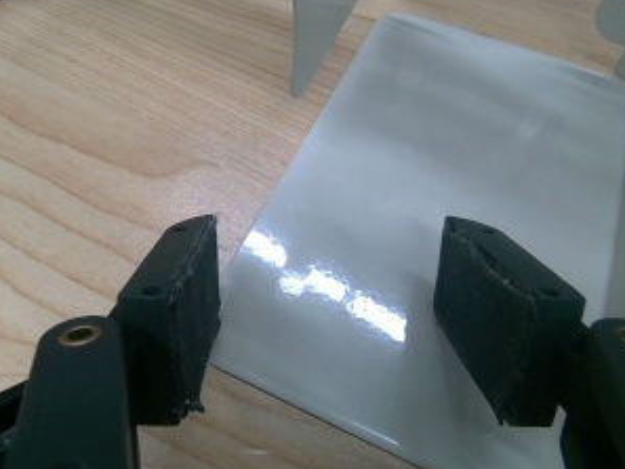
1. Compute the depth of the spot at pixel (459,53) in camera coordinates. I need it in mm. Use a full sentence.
The spot at pixel (459,53) has a depth from the camera of 158 mm.
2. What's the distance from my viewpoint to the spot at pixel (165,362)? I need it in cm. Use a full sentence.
The range from the camera to the spot at pixel (165,362) is 6.7 cm.
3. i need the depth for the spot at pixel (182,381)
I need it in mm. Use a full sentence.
From the viewpoint of this photo, the spot at pixel (182,381) is 69 mm away.
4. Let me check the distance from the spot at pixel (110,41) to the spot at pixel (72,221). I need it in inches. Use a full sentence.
In the real scene, the spot at pixel (110,41) and the spot at pixel (72,221) are separated by 2.9 in, point to point.
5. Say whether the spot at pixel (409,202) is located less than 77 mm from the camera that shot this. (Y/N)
N
